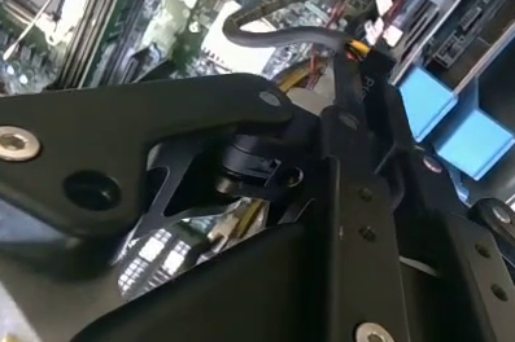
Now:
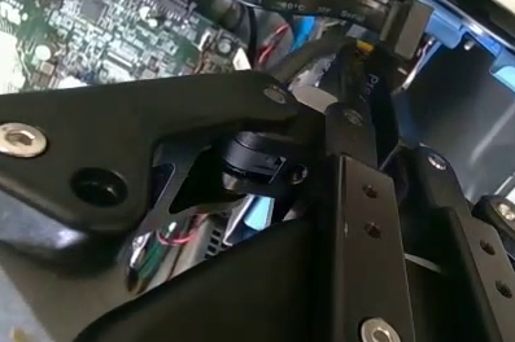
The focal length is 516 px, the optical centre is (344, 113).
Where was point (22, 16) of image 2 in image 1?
out of view
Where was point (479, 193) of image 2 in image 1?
out of view
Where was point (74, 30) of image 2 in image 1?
out of view
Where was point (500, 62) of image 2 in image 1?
out of view
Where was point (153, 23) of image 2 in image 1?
out of view
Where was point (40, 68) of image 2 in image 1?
out of view
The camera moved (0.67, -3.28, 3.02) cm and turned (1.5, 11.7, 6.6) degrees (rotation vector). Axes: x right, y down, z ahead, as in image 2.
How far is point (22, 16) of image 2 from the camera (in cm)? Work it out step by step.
Match in image 1: out of view, so can't triangulate
Estimated depth ≈ 28.5 cm
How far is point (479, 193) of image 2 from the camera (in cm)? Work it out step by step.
Match in image 1: out of view, so can't triangulate
Estimated depth ≈ 18.7 cm
